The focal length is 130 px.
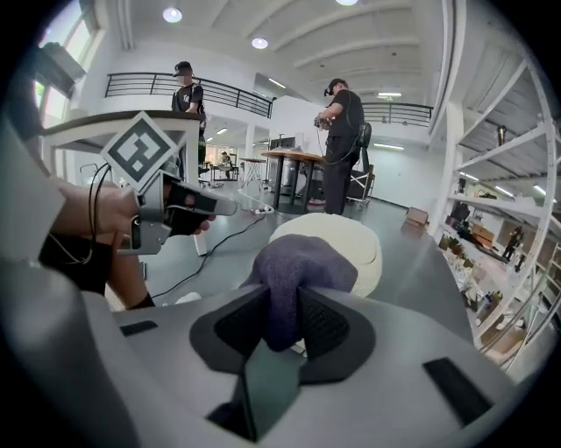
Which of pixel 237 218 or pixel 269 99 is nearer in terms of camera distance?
pixel 237 218

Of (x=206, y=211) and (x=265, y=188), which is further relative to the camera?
(x=265, y=188)

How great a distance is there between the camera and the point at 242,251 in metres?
0.83

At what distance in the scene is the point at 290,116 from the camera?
406.7 cm

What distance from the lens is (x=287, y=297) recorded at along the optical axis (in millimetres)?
95

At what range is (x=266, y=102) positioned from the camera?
15.102 ft

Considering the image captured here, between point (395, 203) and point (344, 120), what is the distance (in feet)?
16.17

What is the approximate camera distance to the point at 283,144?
13.352 ft

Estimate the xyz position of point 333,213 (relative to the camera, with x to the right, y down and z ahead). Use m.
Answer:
(0.558, -0.071, 1.373)

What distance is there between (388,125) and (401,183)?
7.002 feet

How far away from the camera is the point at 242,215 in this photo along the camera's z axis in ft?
4.78

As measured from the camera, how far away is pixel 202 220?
0.666 feet

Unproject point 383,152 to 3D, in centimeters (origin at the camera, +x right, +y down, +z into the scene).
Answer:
(393.6, -260.2, 404.8)

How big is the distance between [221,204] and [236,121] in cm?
574.7

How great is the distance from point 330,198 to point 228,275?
119.2 cm

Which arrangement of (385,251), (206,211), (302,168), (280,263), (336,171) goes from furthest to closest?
(302,168), (336,171), (385,251), (206,211), (280,263)

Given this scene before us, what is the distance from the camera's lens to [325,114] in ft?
3.39

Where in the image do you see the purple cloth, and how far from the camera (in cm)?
[296,263], 10.1 cm
